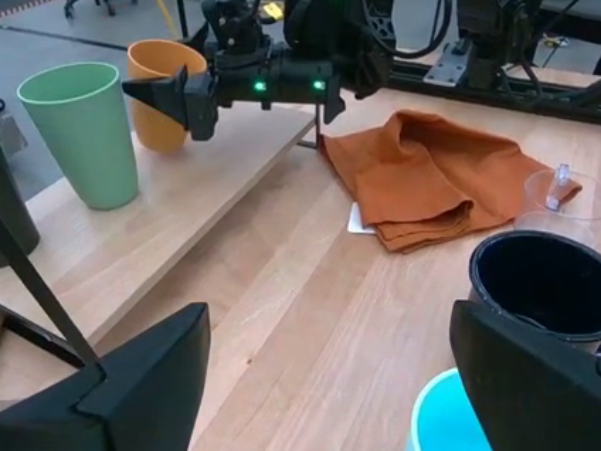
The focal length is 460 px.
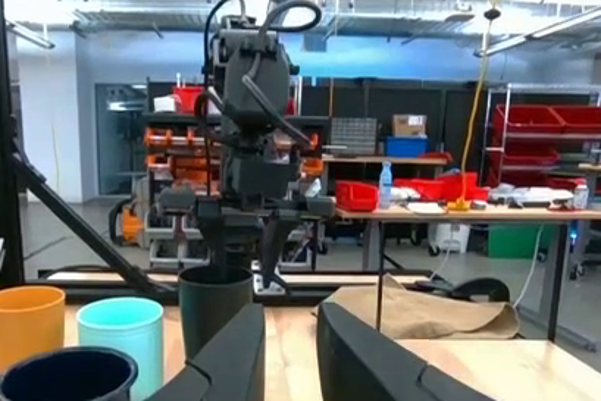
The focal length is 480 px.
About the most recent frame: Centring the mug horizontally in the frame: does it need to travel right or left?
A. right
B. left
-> A
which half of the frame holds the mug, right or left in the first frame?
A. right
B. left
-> A
